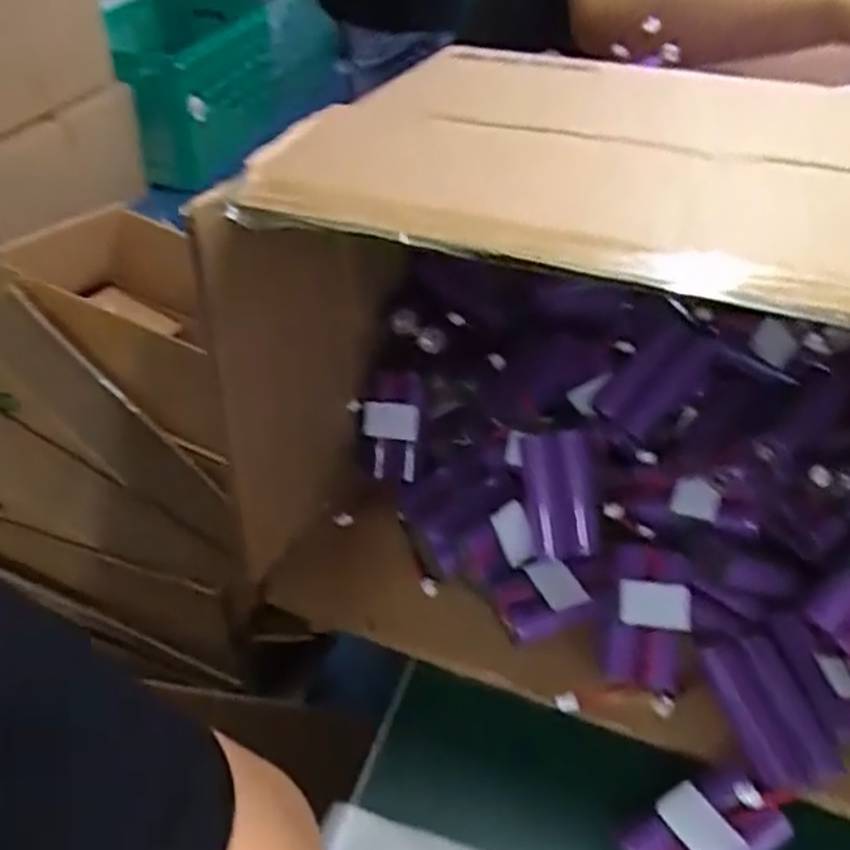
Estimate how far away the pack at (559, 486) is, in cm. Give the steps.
Opposite edges: (554, 431), (566, 559)
Physical size ≈ 6.7 cm
Apparent size = √((566 − 554)² + (559 − 431)²) = 129 px
Focal length ≈ 810 px
Distance from the camera = focal length × physical size ÷ apparent size = 810 × 6.7 ÷ 129 = 42.1 cm
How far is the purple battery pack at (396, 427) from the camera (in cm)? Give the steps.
Opposite edges: (395, 370), (386, 480)
Physical size ≈ 6.5 cm
Apparent size = √((395 − 386)² + (480 − 370)²) = 110 px
Distance from the camera = focal length × physical size ÷ apparent size = 810 × 6.5 ÷ 110 = 47.9 cm
